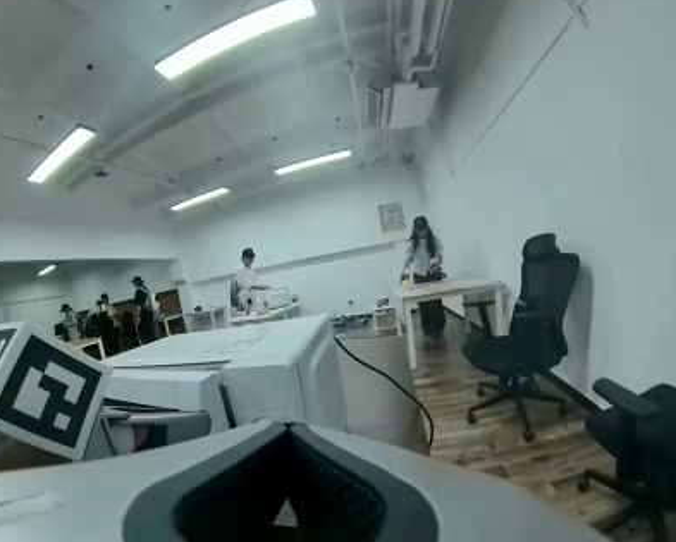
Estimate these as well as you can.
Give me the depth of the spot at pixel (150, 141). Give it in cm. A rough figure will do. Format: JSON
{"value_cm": 299}
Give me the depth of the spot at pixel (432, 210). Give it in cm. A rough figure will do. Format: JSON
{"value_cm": 453}
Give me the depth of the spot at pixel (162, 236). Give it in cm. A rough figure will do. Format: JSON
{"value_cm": 496}
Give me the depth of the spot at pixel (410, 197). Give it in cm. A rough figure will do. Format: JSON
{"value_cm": 502}
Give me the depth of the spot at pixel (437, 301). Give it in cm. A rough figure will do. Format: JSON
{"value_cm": 348}
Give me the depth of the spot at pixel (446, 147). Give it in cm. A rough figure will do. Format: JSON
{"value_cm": 325}
